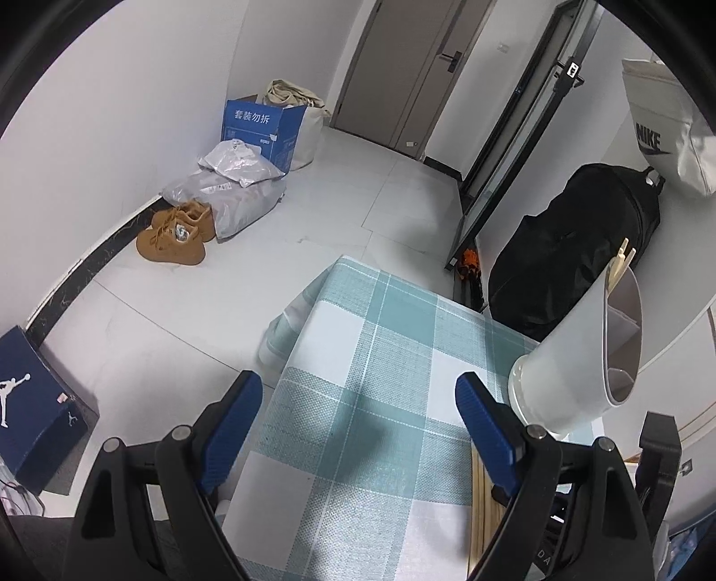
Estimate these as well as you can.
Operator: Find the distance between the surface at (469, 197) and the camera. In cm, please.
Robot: 172.7 centimetres
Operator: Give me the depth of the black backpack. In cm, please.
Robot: 35.8 centimetres
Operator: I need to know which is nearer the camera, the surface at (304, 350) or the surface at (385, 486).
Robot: the surface at (385, 486)
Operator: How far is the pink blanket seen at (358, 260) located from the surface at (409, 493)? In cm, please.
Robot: I can't find the pink blanket in this picture.
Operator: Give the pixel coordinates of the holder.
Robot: (577, 357)
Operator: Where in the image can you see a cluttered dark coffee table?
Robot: I don't see any cluttered dark coffee table in this image.
